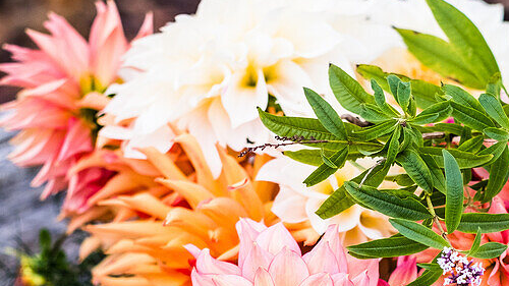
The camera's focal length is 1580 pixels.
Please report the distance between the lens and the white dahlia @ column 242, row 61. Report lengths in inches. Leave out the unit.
31.4

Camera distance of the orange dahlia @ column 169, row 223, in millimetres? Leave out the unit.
788

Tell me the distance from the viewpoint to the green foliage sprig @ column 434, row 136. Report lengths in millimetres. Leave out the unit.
786

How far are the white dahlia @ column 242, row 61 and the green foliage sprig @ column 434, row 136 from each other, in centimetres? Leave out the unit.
10.4

